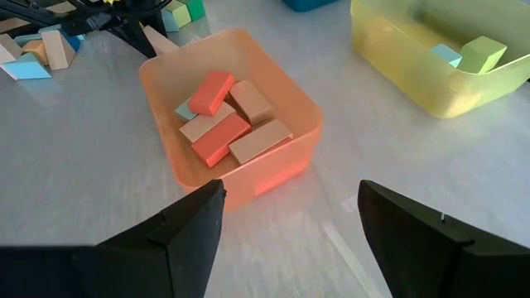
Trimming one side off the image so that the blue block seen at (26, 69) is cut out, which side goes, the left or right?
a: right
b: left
b
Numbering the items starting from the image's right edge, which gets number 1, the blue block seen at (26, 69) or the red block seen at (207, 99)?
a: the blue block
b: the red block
b
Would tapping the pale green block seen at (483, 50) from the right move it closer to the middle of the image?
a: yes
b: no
a
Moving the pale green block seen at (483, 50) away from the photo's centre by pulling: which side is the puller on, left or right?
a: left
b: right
b
